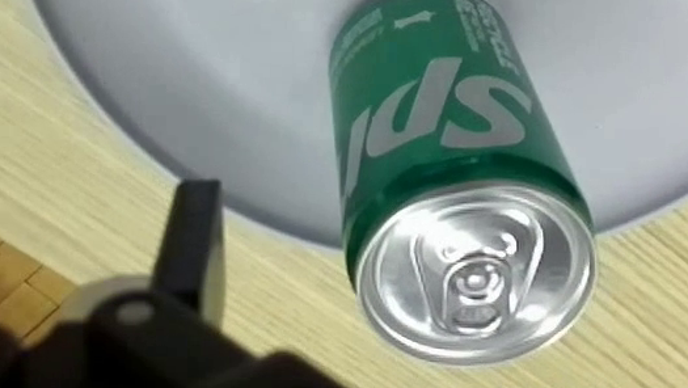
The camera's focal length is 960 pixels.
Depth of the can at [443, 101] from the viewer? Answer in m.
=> That's 0.225 meters.
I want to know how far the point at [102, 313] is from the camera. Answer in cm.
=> I'd say 11.6 centimeters.
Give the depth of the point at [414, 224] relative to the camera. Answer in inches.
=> The depth is 8.1 inches.
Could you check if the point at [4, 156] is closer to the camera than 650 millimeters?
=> Yes.
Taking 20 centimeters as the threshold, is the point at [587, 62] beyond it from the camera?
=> Yes.
